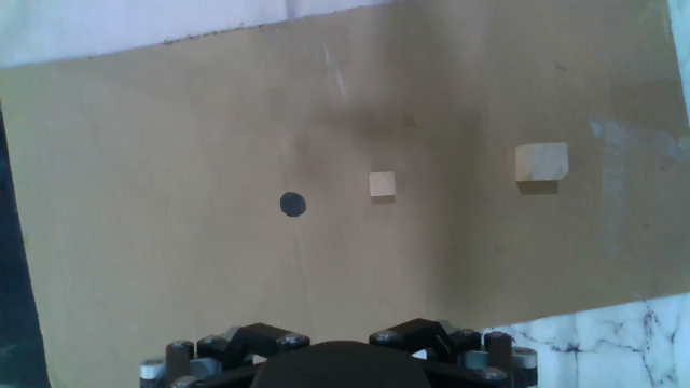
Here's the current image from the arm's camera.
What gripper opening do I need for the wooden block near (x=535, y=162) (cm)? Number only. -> 4.0
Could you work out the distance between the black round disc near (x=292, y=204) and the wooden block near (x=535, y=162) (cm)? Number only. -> 20.3
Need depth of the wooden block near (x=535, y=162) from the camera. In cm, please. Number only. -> 39.3
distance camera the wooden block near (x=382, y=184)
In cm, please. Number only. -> 40.1
